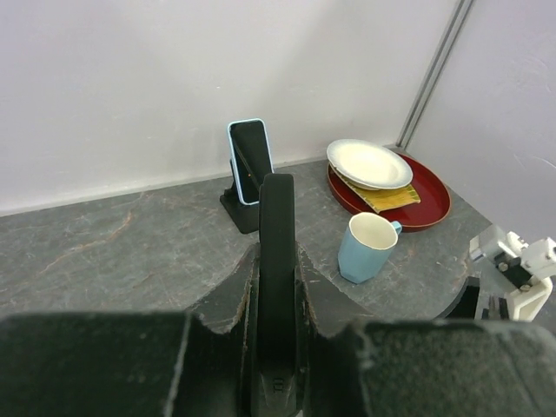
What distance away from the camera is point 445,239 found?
2.412 feet

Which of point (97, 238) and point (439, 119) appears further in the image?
point (439, 119)

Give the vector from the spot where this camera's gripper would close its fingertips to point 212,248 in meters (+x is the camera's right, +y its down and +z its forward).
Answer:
(-0.127, 0.051, 0.473)

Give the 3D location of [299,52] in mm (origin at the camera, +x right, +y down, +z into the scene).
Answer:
(34, -325, 701)

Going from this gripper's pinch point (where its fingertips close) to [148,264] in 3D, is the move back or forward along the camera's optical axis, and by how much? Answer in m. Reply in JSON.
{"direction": "forward", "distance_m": 0.427}

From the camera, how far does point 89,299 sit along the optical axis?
514 mm

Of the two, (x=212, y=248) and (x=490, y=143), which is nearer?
(x=212, y=248)

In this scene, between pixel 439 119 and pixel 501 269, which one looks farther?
pixel 439 119

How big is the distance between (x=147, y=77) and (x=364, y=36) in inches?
18.48

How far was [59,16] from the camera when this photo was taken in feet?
1.599

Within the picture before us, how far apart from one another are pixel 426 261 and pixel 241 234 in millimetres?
374

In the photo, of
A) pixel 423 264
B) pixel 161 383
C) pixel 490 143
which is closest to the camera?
pixel 161 383

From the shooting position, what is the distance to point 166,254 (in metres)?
0.596

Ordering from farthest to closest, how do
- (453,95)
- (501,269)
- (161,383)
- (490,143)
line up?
(453,95) > (490,143) > (501,269) > (161,383)

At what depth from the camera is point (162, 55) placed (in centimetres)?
58.5

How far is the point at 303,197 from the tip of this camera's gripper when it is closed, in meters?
0.621

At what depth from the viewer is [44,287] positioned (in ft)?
1.694

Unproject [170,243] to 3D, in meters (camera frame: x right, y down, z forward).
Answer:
(-0.203, 0.062, 0.615)

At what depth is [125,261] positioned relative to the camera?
574 millimetres

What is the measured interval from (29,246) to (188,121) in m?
0.356

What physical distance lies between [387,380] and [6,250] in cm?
70.1

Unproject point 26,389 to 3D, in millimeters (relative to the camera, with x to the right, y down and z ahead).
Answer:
(-23, 16, 30)

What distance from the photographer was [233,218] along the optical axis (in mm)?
680

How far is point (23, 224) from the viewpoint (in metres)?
0.597

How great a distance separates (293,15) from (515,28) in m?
0.482

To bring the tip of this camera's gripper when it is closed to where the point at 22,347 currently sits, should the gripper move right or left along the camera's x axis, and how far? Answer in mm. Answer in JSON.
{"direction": "left", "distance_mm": 23}

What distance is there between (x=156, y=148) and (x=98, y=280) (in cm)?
28.6
